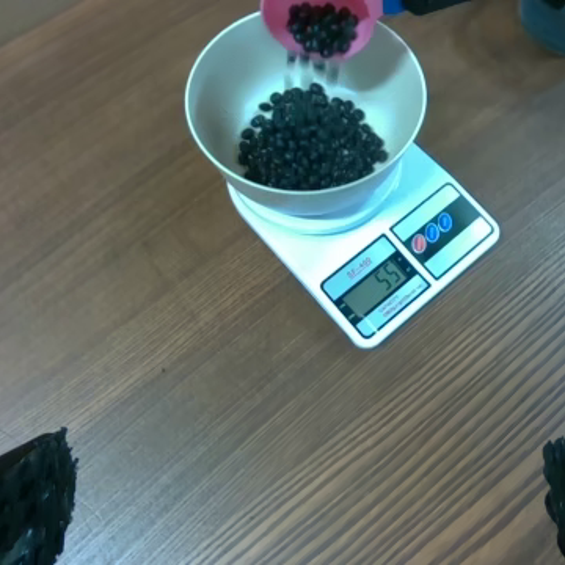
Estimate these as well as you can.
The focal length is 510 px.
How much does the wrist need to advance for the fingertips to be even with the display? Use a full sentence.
Only counting the approach direction, the display is forward of the fingertip plane by 28.4 cm.
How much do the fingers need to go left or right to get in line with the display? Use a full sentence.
Laterally, the display lies away from the gripper tips by 5.2 cm right.
